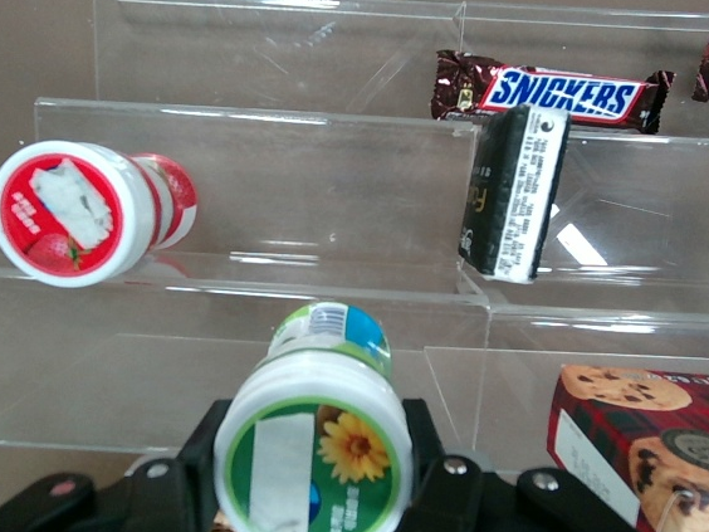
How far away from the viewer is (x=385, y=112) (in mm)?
336

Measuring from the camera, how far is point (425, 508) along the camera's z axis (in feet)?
0.29

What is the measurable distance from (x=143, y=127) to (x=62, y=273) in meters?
0.10

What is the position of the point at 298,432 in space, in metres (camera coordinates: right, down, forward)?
(-0.014, 0.042, 0.123)

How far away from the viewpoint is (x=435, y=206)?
0.27 meters

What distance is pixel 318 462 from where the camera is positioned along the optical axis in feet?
0.41

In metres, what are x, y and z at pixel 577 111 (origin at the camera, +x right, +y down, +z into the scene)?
(0.135, -0.094, 0.291)

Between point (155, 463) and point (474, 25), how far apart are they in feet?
1.07

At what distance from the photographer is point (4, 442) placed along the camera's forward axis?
0.705ft

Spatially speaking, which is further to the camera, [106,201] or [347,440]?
[106,201]

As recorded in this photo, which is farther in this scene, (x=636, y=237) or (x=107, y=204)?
(x=636, y=237)

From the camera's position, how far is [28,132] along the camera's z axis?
0.34 metres

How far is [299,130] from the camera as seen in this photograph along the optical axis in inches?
10.13

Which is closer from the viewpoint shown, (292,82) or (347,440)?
(347,440)

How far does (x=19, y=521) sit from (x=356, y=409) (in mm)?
72

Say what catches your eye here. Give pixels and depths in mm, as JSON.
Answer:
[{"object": "green gum", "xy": [314, 455], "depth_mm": 125}]

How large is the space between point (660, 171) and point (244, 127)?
0.26m

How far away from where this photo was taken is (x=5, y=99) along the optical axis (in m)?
0.33
